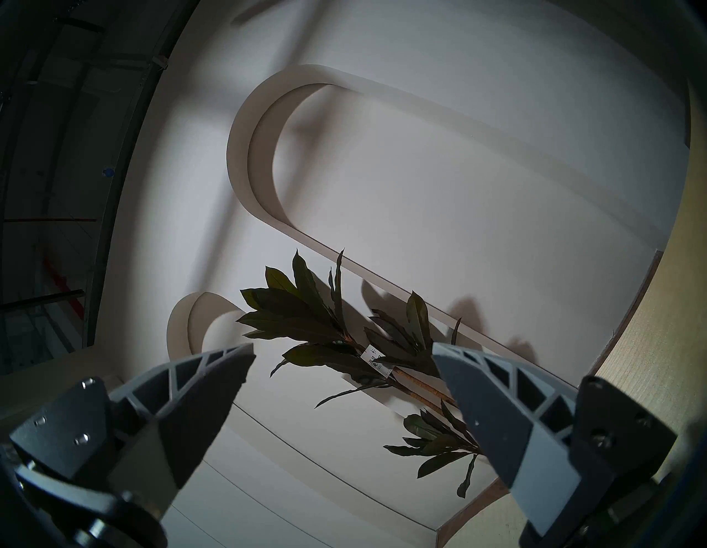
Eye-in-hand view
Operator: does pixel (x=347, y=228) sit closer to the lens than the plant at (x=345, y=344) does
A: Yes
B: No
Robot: B
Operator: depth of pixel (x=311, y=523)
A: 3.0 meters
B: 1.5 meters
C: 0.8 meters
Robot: B
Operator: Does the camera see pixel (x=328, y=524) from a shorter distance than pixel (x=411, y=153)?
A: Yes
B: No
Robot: B
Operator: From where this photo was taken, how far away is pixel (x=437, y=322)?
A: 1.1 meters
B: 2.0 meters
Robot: A
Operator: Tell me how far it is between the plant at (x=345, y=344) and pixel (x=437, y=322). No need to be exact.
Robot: 0.4 meters
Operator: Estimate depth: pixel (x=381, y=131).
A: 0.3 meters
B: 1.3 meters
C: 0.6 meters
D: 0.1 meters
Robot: B
